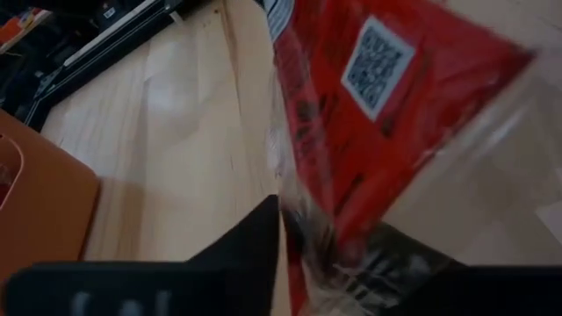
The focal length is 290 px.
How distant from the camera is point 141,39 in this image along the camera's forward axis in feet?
1.484

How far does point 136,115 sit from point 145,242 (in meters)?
0.180

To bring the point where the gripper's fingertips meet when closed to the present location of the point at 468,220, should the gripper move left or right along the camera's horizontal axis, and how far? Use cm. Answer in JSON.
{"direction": "right", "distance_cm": 7.9}

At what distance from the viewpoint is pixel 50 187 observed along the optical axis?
0.245m

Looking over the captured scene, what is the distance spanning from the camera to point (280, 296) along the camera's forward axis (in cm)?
15.8

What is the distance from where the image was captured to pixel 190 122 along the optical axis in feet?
0.931

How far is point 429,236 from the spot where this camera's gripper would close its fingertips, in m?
0.072

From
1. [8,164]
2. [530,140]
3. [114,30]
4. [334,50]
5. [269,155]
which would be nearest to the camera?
[334,50]

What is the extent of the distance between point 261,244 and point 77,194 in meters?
0.279

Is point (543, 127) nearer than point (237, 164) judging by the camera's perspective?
Yes

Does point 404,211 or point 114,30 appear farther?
point 114,30

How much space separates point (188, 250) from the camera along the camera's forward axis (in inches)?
8.07

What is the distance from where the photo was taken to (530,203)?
128 mm

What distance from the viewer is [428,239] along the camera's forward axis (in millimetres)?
140

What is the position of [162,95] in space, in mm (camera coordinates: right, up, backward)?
(-145, 79, -339)

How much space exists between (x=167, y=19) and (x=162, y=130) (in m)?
0.236

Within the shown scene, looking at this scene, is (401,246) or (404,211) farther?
(404,211)

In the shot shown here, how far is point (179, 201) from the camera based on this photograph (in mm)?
235

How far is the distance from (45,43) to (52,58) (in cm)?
14.4

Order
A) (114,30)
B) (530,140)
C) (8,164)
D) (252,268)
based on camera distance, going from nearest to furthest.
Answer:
(252,268) → (530,140) → (8,164) → (114,30)

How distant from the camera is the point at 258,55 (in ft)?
0.938

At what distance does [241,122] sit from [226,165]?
0.139ft

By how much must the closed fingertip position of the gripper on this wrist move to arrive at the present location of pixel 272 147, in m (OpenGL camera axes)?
(-0.018, 0.029, -0.107)

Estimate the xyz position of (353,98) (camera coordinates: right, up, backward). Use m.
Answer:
(0.018, 0.016, -0.075)

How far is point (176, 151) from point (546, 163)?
26.6 centimetres

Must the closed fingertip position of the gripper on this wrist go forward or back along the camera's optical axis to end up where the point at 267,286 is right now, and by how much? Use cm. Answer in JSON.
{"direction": "back", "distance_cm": 3.7}

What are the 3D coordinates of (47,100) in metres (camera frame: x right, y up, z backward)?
(-0.417, 0.107, -0.498)
